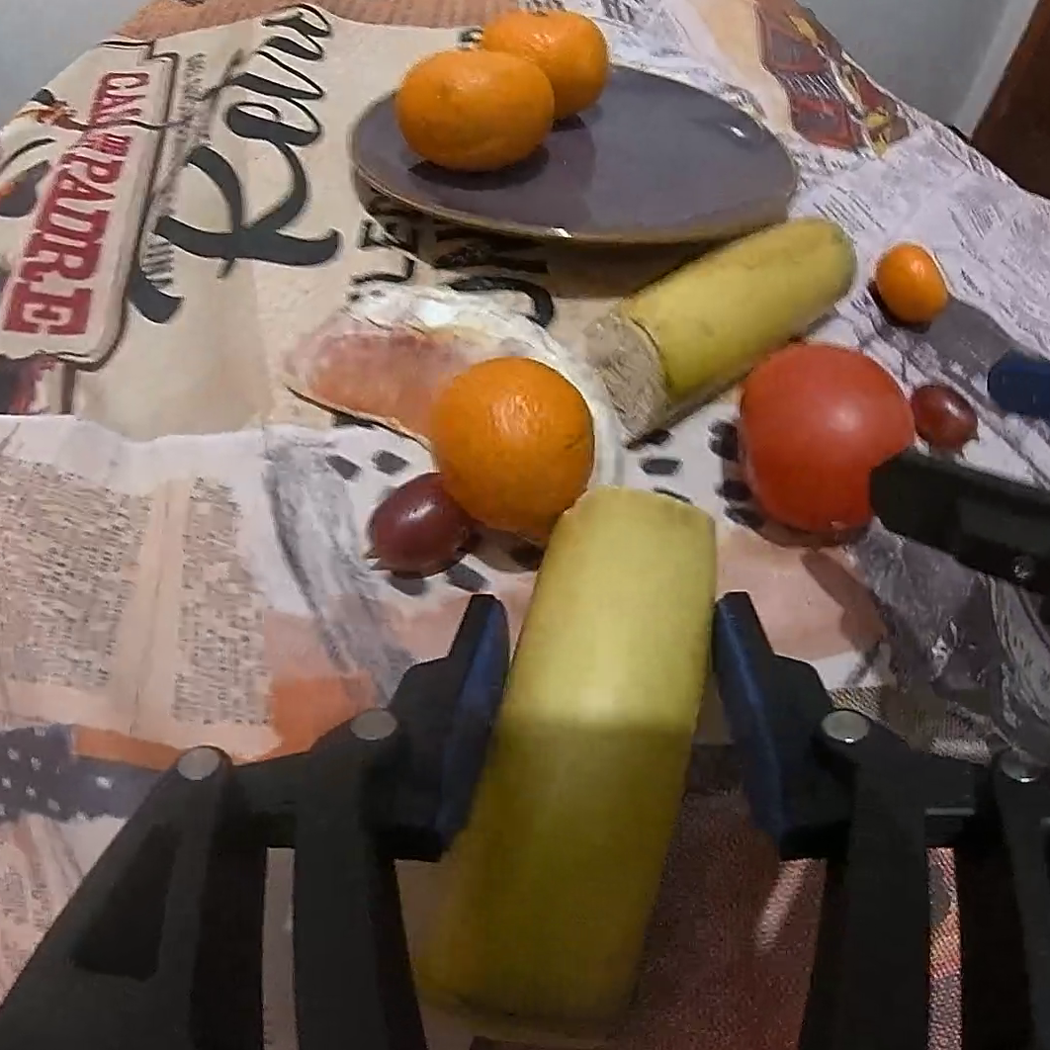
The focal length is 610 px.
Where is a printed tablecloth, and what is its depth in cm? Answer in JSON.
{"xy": [118, 491], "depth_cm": 13.1}
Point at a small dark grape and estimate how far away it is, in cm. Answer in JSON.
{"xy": [420, 521], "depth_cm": 13.2}
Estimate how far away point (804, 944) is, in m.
0.09
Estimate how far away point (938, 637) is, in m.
0.14
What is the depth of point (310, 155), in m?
0.22
